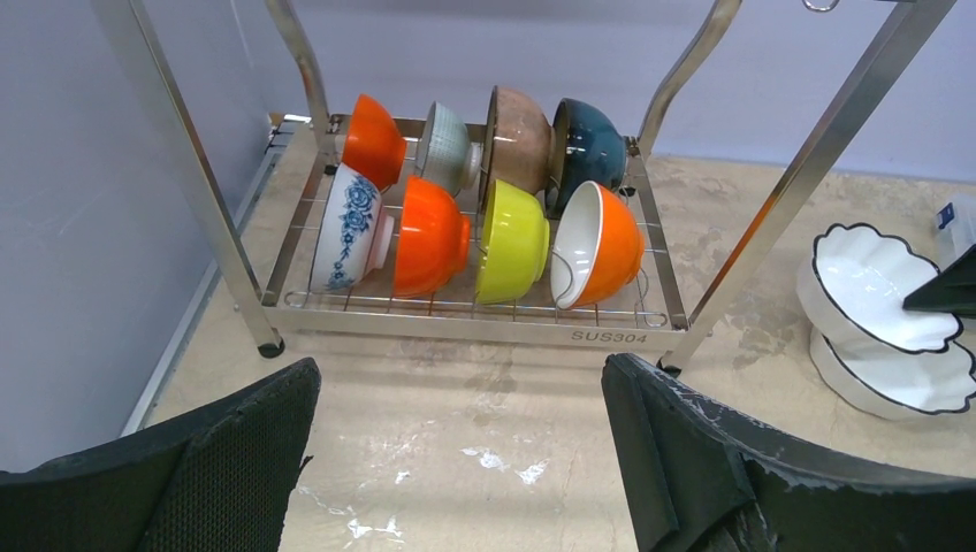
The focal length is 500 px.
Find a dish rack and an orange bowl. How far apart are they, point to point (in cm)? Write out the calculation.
Dish rack: pixel (628, 334), depth ≈ 42.0 cm
Orange bowl: pixel (435, 227), depth ≈ 40.6 cm
Difference in the image plane ≈ 18.5 cm
Depth difference = 42.0 - 40.6 = 1.4 cm
Distance = √(difference in the image plane² + depth difference²) = √(18.5² + 1.4²) = 18.6 cm
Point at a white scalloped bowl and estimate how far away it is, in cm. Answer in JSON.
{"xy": [899, 385], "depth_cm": 47.9}
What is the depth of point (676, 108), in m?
0.682
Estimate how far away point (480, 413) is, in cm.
44.1
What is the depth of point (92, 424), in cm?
40.3
